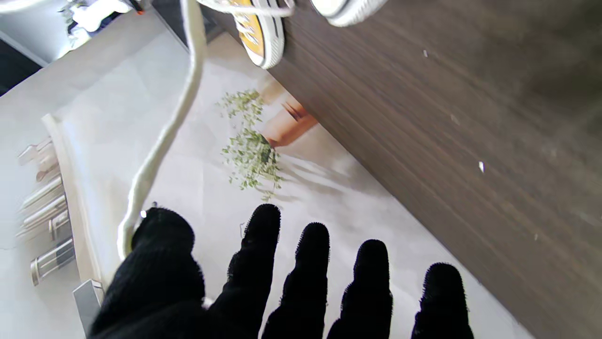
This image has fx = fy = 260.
So how far away from us is the spot at pixel column 466, row 30 in this picture? Use millimeters. Just the number.
Answer: 147
So how far away from us is the spot at pixel column 172, row 40 in this picture? Use millimeters. Just the number.
Answer: 695
So how far away from us is the spot at pixel column 43, row 315 in this picture? Use millimeters. Just the number.
Answer: 477
So how far away from us is the spot at pixel column 581, row 324 in this picture? Use millimeters. Just the number.
Answer: 215
So how far away from us is the spot at pixel column 218, row 49 in this picture? Use millimeters. Just the number.
Answer: 659
So how far away from us is the spot at pixel column 501, row 141 in this picture? Use millimeters. Just the number.
Answer: 173
Say the depth of the spot at pixel column 61, row 92. Use millimeters. Just the number.
Answer: 706
